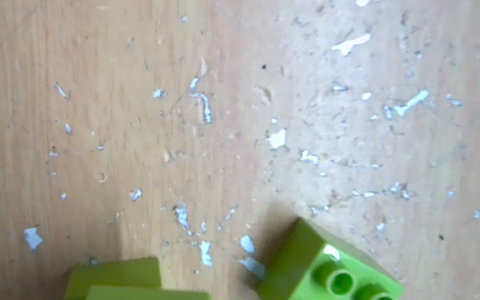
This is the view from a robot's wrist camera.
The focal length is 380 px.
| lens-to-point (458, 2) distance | 149 mm |
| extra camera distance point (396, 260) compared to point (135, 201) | 34 mm |
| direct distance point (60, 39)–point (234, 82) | 59 mm |
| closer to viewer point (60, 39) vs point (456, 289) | point (60, 39) |
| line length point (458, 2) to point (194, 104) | 93 mm |
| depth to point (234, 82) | 132 mm |
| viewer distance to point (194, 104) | 129 mm |
